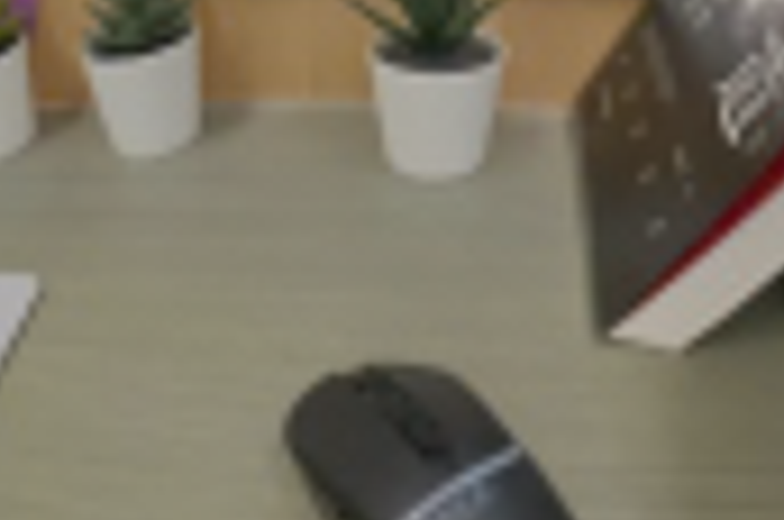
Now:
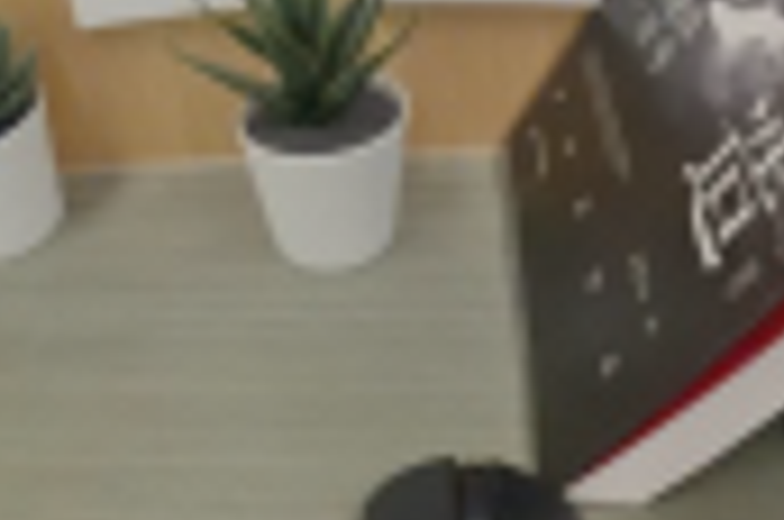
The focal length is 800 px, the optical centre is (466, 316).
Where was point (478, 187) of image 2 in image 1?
[552, 136]
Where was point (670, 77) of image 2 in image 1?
[708, 31]
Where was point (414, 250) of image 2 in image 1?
[499, 172]
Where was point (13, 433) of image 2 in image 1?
[155, 275]
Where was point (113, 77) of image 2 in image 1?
[256, 21]
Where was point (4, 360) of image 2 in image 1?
[148, 226]
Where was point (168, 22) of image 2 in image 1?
out of view
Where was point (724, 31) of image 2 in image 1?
out of view
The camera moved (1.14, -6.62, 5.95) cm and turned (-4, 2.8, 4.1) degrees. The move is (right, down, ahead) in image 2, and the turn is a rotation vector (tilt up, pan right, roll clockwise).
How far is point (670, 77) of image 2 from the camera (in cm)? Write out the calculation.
Match in image 1: (708, 31)
Lens distortion: too large to triangulate
Estimated depth ~ 22.1 cm
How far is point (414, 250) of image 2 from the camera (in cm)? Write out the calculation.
Match in image 1: (499, 172)
Lens distortion: small
With the camera's turn undone = (499, 172) rotated by (4, -2.8, -4.1) degrees = (448, 113)
Disparity in y = 113 - 250 = -137 px
Pixels from centre = 113 - 316 = -203 px
Depth = (focal length * move down - pixels from centre * move ahead) / disparity = (800 * (-6.62) - (-203) * 5.95) / (-137) = (-5296 - (-1207.85)) / (-137) = -4088.15 / (-137) = 29.8 cm
